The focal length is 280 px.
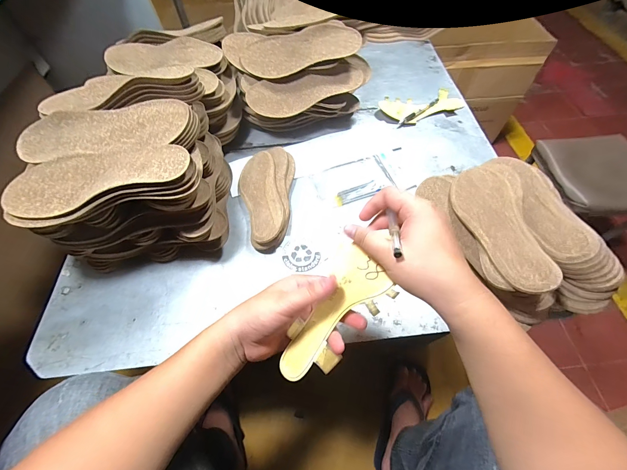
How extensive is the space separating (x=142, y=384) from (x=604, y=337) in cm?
118.1

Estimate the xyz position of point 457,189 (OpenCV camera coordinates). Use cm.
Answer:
(24.2, -7.7, 47.5)

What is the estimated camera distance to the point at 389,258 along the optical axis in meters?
0.293

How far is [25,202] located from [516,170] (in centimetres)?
72.5

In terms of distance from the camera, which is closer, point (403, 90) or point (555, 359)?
point (403, 90)

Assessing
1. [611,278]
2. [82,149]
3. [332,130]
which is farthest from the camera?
[332,130]

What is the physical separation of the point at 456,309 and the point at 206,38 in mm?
693

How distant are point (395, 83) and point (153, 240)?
2.355 ft

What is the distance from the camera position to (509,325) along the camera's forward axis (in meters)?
0.252

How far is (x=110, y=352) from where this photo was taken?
0.438 metres

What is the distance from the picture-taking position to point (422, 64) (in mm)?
811

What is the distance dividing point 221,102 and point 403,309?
0.523 metres

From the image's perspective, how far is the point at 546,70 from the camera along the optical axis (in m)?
1.640

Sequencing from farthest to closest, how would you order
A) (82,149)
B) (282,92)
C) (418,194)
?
(282,92)
(418,194)
(82,149)

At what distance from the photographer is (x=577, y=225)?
38.0cm

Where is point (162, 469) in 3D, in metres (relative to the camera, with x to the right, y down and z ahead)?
(-0.152, 0.237, 0.284)

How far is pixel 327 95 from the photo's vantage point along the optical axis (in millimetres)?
591

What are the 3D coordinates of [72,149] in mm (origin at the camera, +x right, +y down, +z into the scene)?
(-343, -122, 400)

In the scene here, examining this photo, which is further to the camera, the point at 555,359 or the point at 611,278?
the point at 555,359

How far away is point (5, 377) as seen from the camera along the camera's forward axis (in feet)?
2.591

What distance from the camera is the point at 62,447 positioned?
257 mm

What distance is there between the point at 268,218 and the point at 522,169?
43.6 cm
